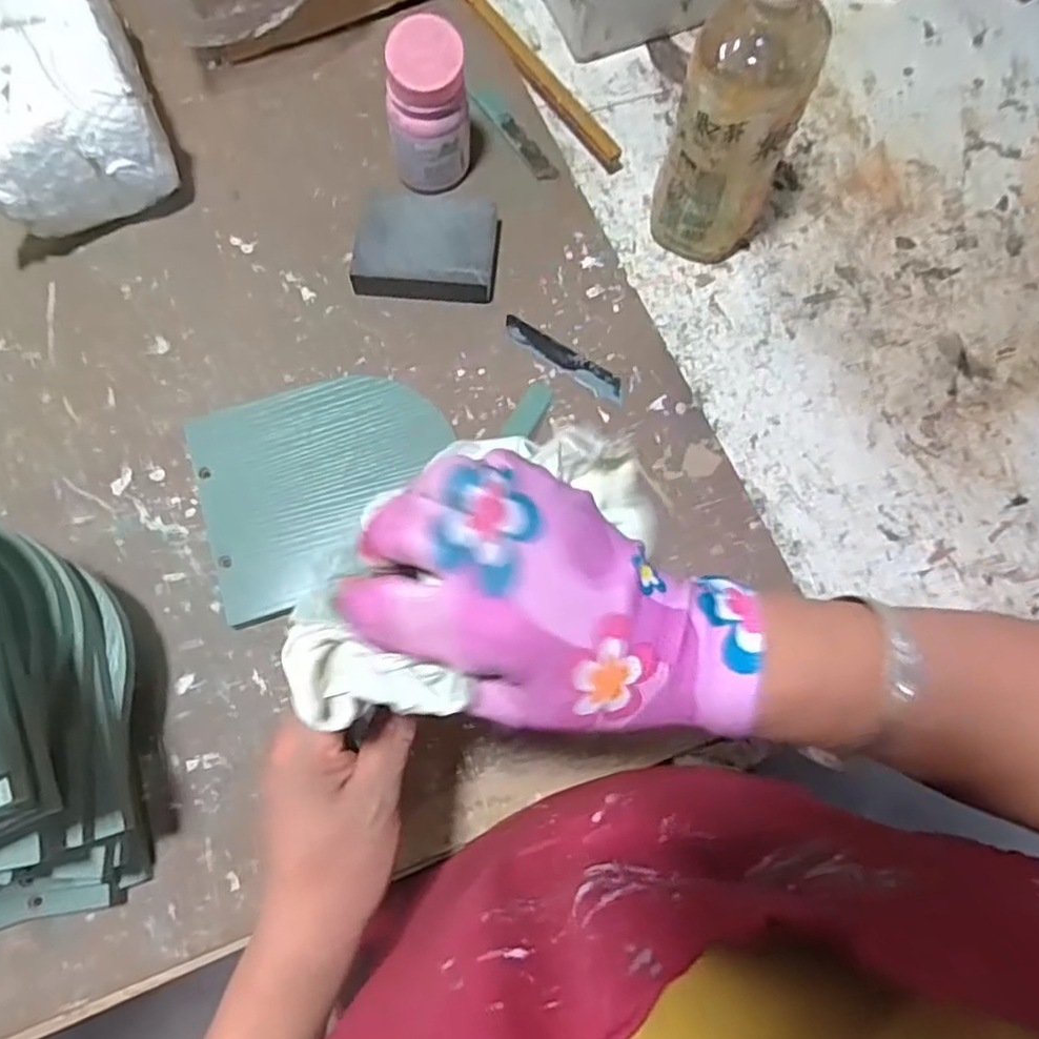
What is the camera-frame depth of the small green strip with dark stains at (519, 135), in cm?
54.1
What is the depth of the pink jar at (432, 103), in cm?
47.7
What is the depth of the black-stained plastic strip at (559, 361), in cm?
48.9
